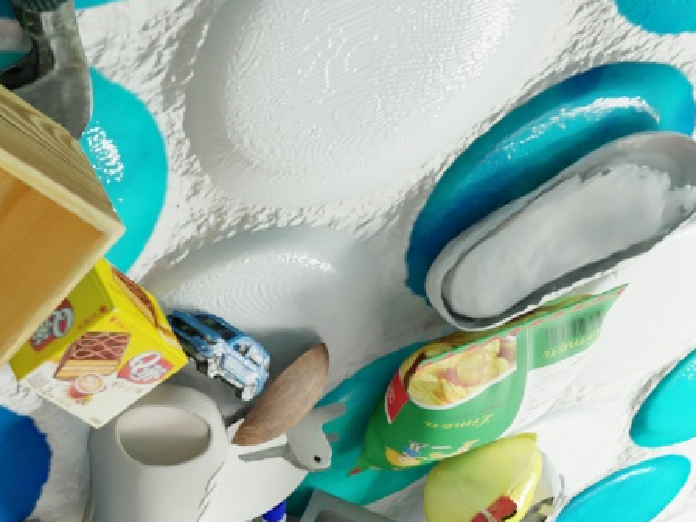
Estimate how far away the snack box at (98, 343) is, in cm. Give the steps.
Edge pixels: (152, 295), (53, 404)
Actual size ≈ 9.8 cm
Size in pixels = √((152 - 53)² + (404 - 295)²) = 147 px
Focal length ≈ 1430 px
Distance from the camera = focal length · actual size / size in pixels = 1430 · 9.8 / 147 = 95.3 cm
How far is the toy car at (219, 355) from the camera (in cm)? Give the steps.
Edge pixels: (168, 314), (266, 382)
Actual size ≈ 8.8 cm
Size in pixels = √((266 - 168)² + (382 - 314)²) = 119 px
Distance from the camera = focal length · actual size / size in pixels = 1430 · 8.8 / 119 = 105.7 cm
